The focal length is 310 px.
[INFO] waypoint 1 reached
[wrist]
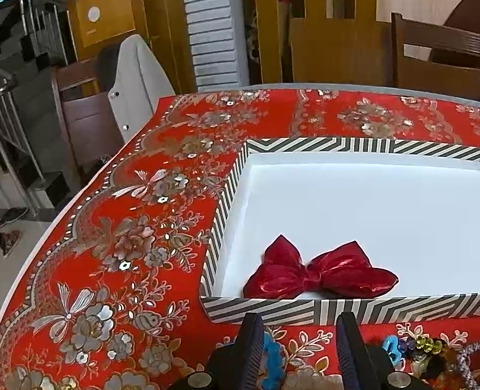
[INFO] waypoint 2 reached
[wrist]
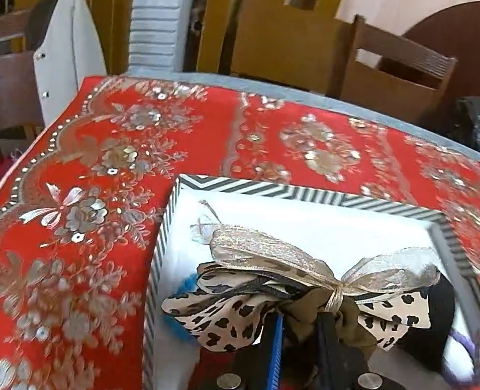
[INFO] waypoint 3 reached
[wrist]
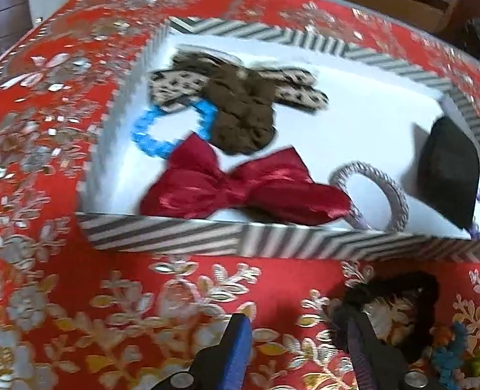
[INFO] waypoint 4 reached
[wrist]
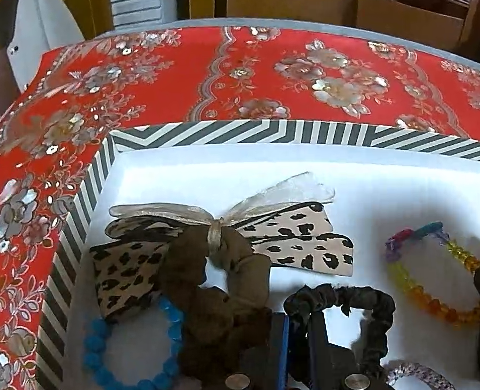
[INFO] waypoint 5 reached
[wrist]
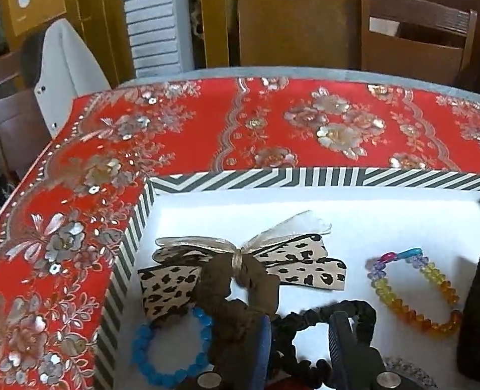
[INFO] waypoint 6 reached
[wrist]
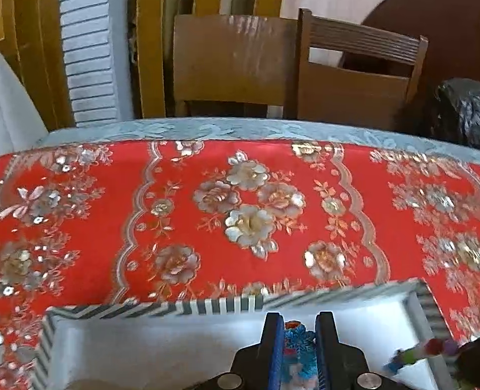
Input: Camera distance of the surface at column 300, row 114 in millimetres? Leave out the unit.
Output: 832
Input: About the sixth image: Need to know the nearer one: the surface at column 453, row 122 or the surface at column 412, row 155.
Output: surface at column 412, row 155
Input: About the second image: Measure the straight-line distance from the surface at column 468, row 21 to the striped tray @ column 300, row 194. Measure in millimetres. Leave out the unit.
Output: 1123
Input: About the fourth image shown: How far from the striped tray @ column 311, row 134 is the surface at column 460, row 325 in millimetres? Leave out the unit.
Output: 154
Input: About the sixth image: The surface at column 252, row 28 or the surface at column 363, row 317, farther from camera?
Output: surface at column 252, row 28
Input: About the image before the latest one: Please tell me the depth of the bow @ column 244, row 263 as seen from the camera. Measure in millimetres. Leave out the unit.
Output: 198
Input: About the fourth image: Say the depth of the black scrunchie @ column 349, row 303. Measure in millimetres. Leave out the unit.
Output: 139
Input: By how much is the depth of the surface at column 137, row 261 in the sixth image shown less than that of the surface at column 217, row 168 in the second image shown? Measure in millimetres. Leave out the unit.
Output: 95
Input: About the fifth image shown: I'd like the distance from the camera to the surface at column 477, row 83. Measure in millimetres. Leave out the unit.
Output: 666
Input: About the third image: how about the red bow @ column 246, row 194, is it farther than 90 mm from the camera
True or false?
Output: True.
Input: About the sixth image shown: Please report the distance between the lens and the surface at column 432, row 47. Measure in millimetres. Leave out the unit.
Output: 802
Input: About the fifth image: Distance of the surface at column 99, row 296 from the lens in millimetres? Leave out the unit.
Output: 219
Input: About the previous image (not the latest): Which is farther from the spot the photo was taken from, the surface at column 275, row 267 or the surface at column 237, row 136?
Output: surface at column 237, row 136
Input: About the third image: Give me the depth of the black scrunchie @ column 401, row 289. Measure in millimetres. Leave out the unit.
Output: 161
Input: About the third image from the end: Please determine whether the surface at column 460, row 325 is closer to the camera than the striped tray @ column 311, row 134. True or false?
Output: True.
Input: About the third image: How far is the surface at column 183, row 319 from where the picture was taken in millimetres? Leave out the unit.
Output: 142
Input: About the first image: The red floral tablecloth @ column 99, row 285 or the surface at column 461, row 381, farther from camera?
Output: red floral tablecloth @ column 99, row 285
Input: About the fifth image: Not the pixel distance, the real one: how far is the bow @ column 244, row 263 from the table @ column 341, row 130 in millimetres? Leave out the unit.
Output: 234
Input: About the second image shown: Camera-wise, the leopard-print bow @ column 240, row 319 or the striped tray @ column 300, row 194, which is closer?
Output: leopard-print bow
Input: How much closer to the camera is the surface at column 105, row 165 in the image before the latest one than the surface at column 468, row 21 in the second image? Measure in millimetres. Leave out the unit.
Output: 445
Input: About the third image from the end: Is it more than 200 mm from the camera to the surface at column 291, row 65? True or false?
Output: True.
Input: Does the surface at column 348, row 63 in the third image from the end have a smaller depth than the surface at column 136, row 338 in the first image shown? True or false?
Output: False.
